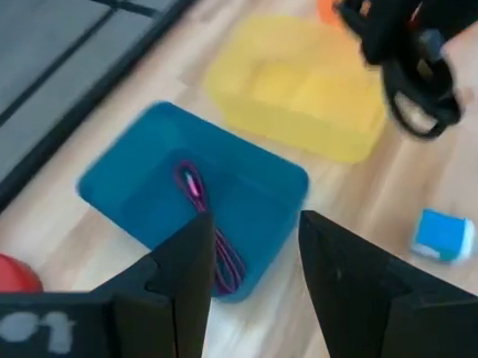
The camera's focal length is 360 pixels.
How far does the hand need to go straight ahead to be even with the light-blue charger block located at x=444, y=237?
approx. 14.9cm

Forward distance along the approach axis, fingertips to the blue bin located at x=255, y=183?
approx. 24.2cm

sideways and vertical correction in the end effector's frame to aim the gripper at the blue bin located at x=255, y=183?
1.7cm to the right / 8.7cm down

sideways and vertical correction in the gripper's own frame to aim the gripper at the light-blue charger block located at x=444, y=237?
16.1cm to the right / 9.4cm down

